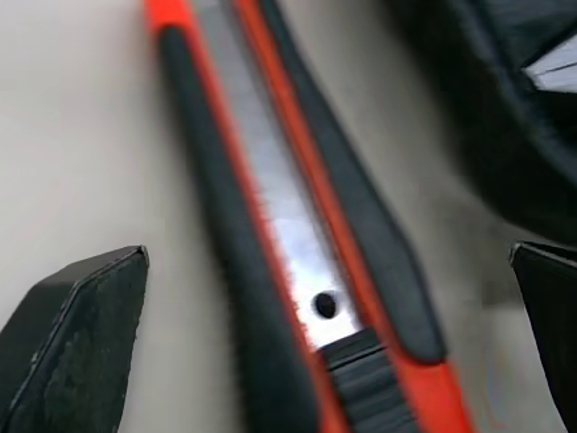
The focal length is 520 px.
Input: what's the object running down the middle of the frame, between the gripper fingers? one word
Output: Knife
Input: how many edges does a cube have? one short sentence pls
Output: A cube has 12 edges.
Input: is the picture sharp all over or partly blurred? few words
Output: Partly blurred
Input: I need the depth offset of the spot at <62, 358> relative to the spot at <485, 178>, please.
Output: -4.9 centimetres
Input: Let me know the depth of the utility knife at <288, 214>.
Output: 10.1 centimetres
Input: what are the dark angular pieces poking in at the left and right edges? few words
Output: The gripper's fingers
